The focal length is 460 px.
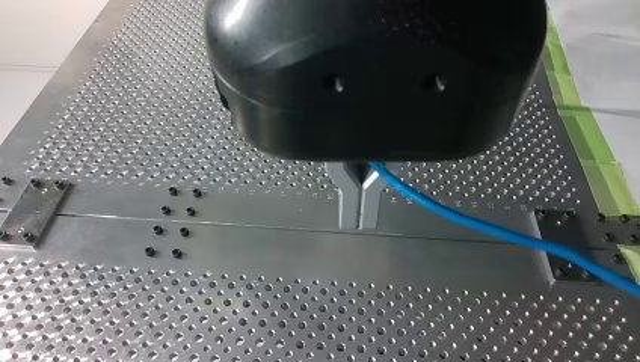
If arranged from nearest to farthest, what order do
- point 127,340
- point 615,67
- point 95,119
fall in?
point 127,340
point 95,119
point 615,67

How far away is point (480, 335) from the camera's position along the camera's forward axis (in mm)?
462

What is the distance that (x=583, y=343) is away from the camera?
45.7 centimetres

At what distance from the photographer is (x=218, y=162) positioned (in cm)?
61.1

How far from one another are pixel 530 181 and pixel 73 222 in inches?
22.42

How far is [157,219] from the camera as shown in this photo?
54.8cm

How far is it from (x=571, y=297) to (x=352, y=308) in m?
0.234

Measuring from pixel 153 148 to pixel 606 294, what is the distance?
57.7cm

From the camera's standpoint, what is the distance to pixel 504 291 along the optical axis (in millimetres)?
494

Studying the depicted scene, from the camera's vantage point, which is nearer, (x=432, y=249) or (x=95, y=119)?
(x=432, y=249)

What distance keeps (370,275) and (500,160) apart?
0.855 feet

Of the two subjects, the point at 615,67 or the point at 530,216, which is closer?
the point at 530,216

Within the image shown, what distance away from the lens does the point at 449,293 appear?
492mm

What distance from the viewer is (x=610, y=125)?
2.217ft

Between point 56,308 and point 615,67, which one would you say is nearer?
point 56,308

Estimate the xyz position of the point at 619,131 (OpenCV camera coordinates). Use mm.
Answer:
(428, -92, 668)

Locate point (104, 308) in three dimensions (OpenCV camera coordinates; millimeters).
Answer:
(-226, 116, 472)

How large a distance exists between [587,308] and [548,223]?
10.9 cm

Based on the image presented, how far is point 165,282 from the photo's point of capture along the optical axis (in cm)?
49.2

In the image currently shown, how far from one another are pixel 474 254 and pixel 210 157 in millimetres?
358

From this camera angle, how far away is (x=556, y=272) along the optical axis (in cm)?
50.6

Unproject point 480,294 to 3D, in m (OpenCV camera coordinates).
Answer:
(0.166, 0.107, 0.492)

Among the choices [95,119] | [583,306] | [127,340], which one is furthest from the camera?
[95,119]
